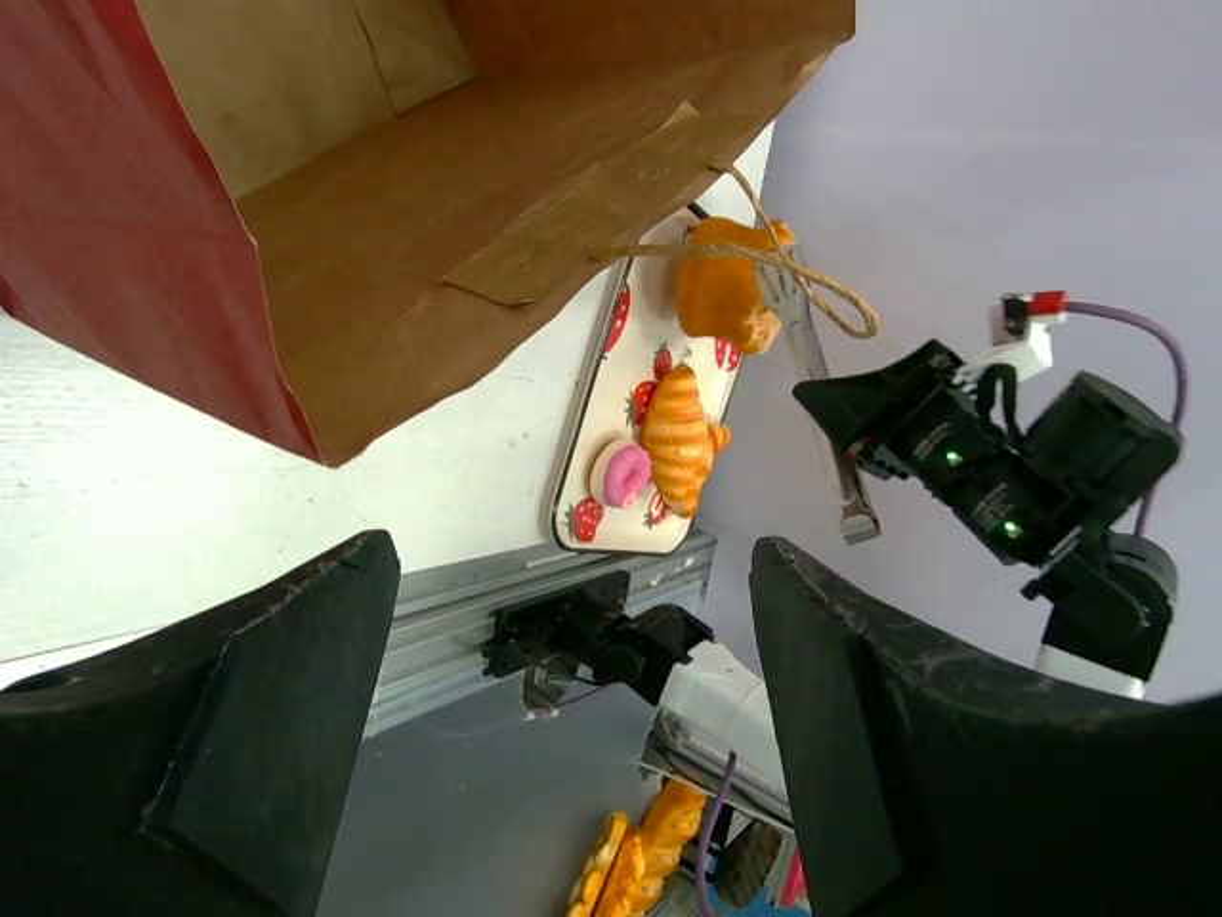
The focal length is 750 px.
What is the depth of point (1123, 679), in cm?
43.6
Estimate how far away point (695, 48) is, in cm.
37.4
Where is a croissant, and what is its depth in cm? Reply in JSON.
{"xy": [680, 440], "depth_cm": 75.7}
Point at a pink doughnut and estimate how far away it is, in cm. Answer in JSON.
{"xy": [621, 476], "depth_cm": 71.7}
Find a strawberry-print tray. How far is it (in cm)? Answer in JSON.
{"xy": [642, 342], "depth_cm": 74.1}
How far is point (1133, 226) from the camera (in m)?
0.681
